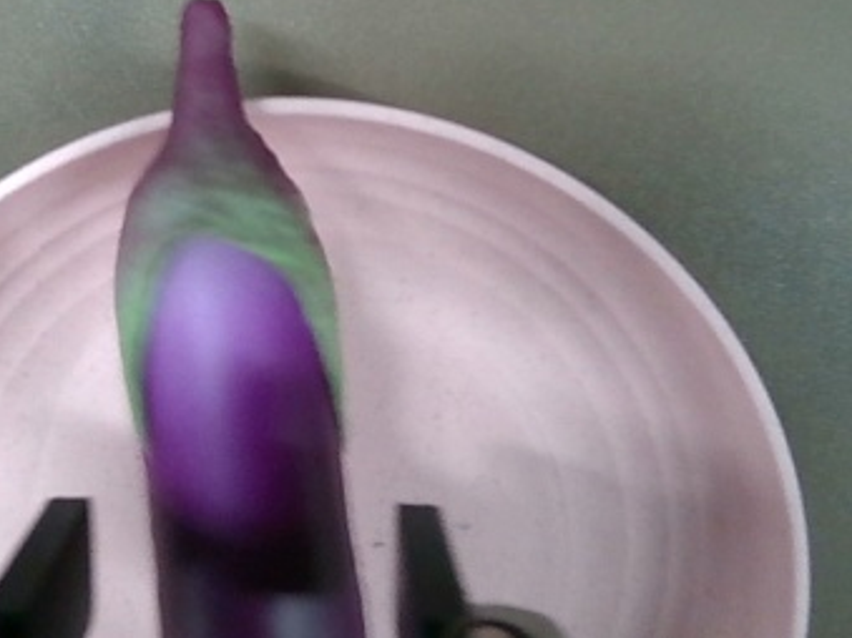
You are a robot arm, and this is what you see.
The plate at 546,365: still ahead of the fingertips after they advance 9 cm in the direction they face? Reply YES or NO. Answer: NO
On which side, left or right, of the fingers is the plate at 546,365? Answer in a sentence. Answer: Relative to the gripper, the plate at 546,365 is on the right.
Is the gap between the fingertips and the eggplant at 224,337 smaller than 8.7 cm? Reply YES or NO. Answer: YES
